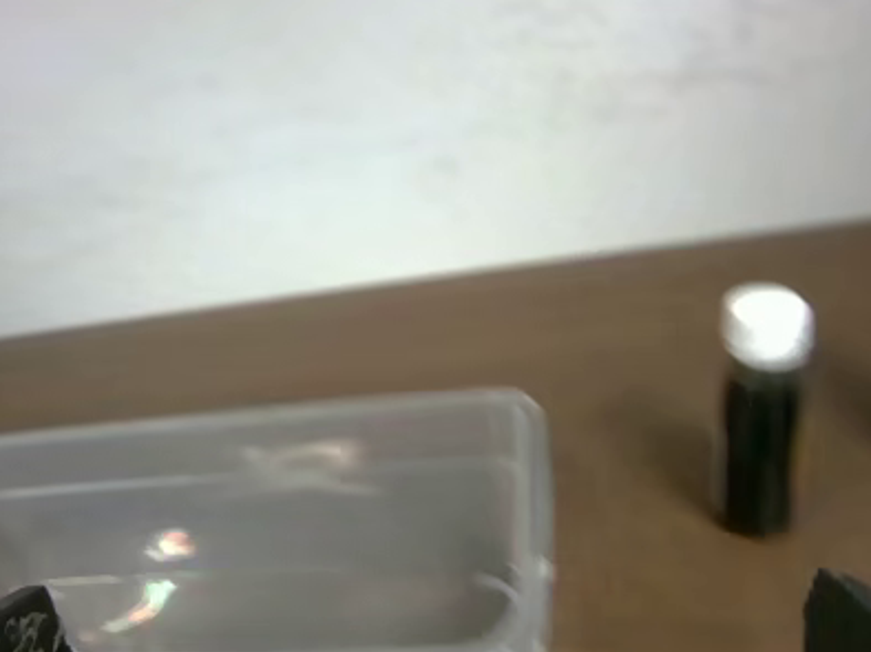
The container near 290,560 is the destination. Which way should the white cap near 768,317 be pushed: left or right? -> left
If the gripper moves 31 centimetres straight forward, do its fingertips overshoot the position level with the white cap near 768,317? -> yep
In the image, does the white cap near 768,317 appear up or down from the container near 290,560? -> up
